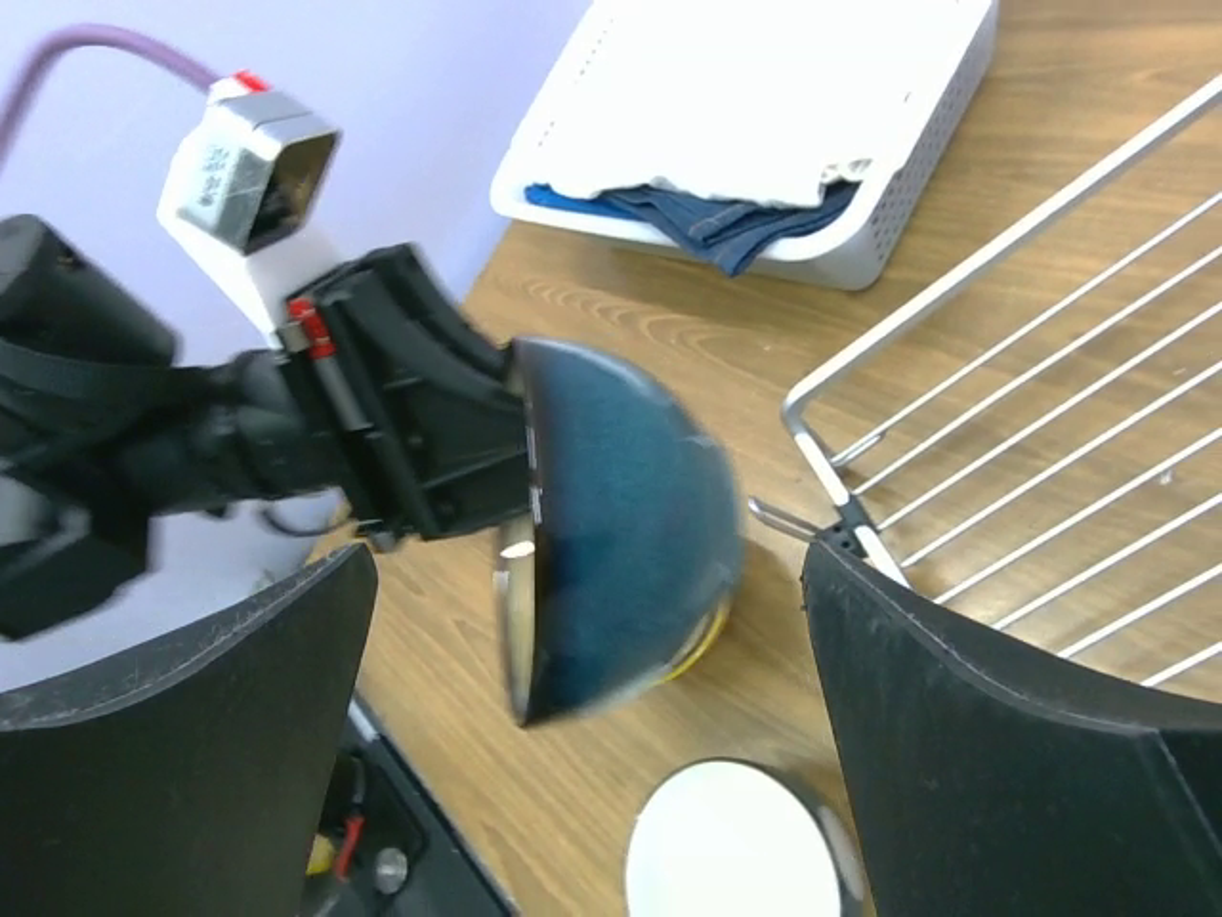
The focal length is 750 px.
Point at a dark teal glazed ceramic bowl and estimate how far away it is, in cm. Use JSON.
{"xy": [621, 564], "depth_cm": 18.5}
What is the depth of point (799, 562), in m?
0.452
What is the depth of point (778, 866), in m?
0.338
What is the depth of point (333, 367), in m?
0.250
